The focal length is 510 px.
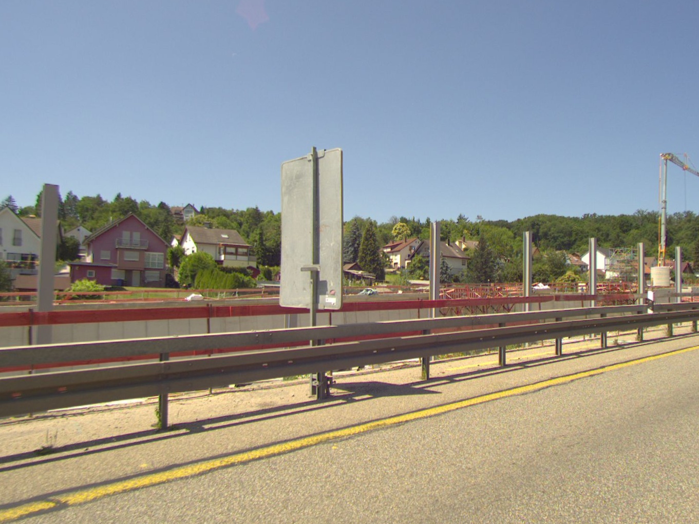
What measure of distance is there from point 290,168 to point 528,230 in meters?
13.3

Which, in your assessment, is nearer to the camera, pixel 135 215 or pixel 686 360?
pixel 686 360

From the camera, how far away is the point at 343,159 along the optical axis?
6612mm

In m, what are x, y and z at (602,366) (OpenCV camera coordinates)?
(4.27, 1.70, 8.48)

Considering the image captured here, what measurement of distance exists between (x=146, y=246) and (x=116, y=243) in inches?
158

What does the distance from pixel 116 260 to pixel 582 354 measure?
73.6 m

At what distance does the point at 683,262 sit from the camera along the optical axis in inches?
1085

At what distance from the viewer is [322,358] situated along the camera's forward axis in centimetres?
3755

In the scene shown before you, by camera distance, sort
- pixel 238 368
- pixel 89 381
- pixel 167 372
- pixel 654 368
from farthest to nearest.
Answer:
pixel 238 368, pixel 167 372, pixel 89 381, pixel 654 368

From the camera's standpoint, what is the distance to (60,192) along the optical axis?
9.14 meters

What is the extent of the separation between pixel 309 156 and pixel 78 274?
62167 mm

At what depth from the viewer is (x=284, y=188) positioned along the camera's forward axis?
7.39 metres

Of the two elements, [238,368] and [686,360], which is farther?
[238,368]

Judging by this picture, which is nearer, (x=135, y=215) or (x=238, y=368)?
(x=238, y=368)

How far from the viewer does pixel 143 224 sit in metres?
76.1

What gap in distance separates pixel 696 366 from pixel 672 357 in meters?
1.01

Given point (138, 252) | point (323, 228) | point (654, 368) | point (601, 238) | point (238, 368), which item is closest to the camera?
point (323, 228)

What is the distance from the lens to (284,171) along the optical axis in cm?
739

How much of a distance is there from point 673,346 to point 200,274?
215ft

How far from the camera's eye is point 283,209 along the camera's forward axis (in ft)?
24.4

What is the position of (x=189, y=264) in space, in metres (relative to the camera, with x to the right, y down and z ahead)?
(-22.93, 0.32, 73.84)

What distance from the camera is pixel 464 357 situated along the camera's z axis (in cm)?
980

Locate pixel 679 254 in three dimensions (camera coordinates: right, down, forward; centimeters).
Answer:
(1815, -38, 2758)
